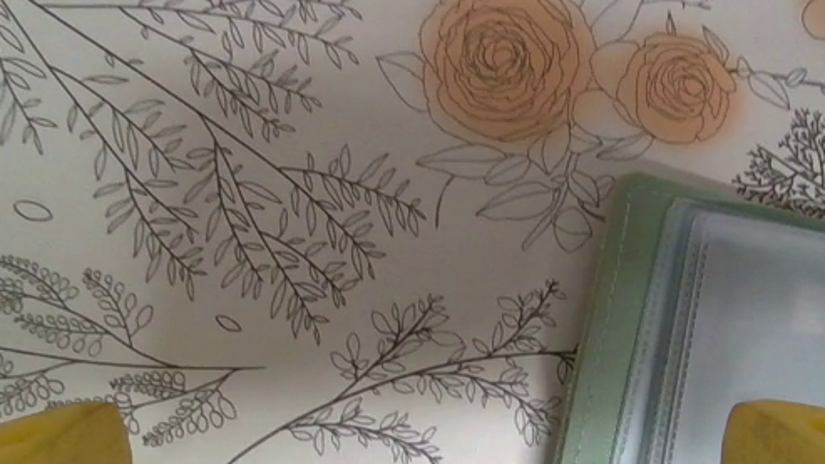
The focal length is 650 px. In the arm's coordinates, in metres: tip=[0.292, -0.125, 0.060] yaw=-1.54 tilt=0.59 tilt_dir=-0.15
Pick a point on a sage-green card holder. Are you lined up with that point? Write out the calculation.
Sage-green card holder: at (727, 300)
Spot straight below the gripper: (421, 375)
Gap right in the picture ~ 0.069 m
Gap up in the picture ~ 0.015 m
Picture right, in the arm's axes = (cos(yaw), sin(yaw)) = (cos(-1.54), sin(-1.54)) = (0.031, -1.000)
Picture up, in the arm's axes = (-sin(yaw), cos(yaw)) = (1.000, 0.031)
Move = gap right * picture right + gap up * picture up = 0.069 * (0.031, -1.000) + 0.015 * (1.000, 0.031) = (0.017, -0.069) m
New position = tip + move = (0.292, -0.125) + (0.017, -0.069) = (0.309, -0.194) m
Distance to move = sqrt(0.017**2 + (-0.069)**2) = 0.071 m
Lined up (within 0.02 m)? 0.071 >= 0.02, so no
